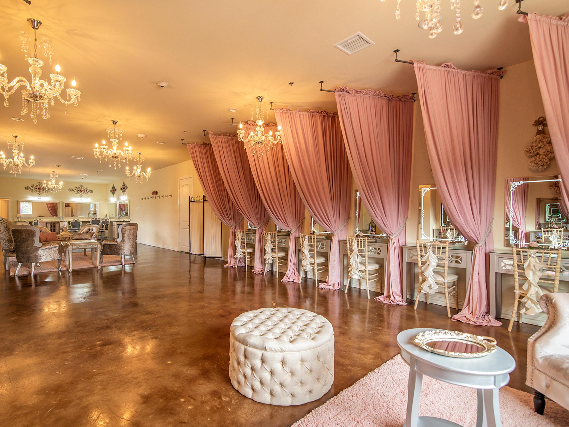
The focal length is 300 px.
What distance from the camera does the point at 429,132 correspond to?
379cm

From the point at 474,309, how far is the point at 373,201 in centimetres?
197

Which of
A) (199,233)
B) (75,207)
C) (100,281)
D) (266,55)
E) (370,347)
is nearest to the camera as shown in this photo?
(370,347)

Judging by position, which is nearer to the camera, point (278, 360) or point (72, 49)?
point (278, 360)

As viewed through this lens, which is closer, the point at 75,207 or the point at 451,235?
the point at 451,235

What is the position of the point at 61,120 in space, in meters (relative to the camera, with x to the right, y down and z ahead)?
(-4.56, -1.91, 6.09)

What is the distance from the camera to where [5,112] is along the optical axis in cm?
564

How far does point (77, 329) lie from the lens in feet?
12.0

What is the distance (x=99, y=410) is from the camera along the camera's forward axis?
7.03 ft

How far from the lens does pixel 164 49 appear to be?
3521mm

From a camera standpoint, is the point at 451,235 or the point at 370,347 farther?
the point at 451,235

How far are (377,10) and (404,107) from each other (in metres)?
2.28

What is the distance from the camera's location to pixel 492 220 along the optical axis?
3.97 meters

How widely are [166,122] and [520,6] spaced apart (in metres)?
5.89

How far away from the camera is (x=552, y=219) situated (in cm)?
365

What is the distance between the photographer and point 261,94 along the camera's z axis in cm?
484

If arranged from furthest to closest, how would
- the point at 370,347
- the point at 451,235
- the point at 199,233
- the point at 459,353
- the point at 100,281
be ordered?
the point at 199,233, the point at 100,281, the point at 451,235, the point at 370,347, the point at 459,353

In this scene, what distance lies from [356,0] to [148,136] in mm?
6226

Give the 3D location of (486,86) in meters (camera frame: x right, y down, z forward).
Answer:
(2.70, -1.70, 3.97)

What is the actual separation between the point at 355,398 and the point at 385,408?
22 cm

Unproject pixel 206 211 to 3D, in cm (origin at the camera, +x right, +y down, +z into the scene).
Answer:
(-245, -5, 937)

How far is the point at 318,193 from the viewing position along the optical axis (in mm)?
5406

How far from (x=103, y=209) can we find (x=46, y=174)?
3.73 meters
